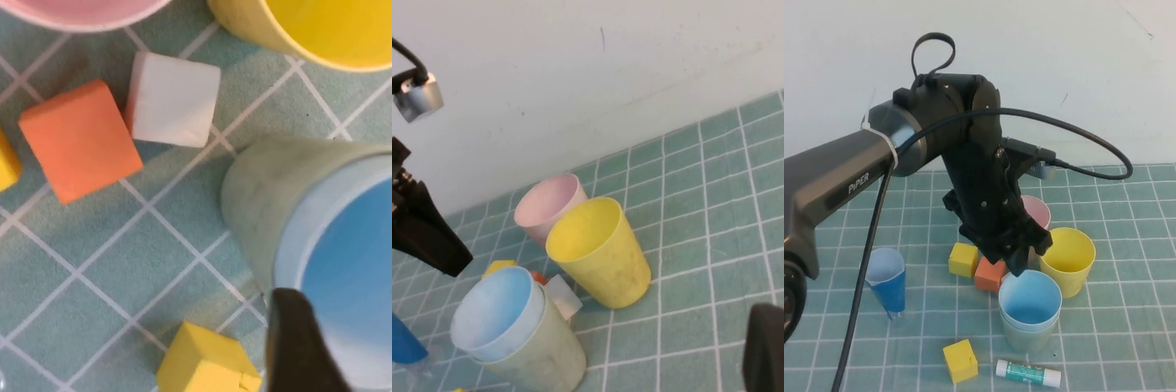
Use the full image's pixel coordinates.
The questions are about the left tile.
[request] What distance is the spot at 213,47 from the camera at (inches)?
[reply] 8.9 in
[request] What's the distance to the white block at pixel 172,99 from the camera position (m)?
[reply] 0.200 m
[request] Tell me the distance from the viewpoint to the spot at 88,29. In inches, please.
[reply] 5.1 in
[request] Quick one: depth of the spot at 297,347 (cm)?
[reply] 8.8 cm
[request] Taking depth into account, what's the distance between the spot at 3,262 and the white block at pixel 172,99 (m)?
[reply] 0.109 m
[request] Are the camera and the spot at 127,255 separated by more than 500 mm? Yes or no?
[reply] no
